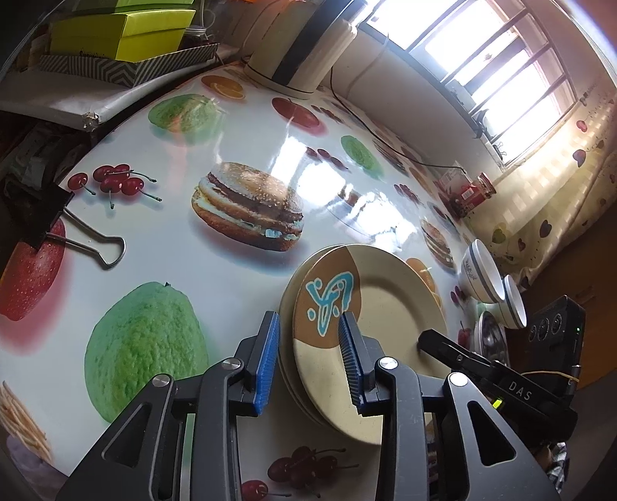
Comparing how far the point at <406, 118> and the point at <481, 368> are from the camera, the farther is the point at <406, 118>.
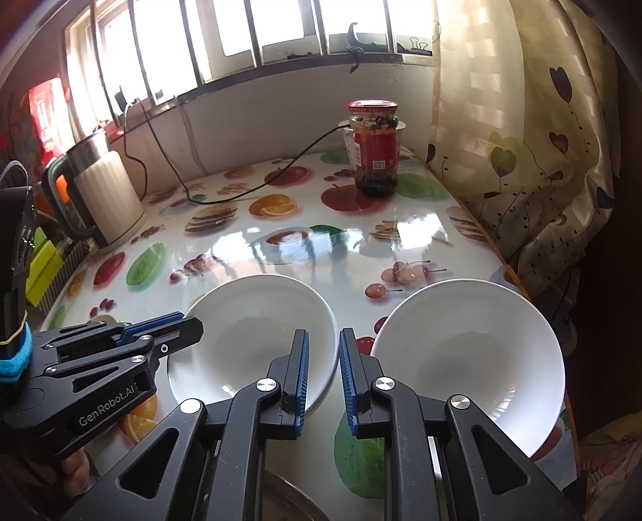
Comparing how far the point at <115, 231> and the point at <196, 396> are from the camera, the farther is the point at <115, 231>.
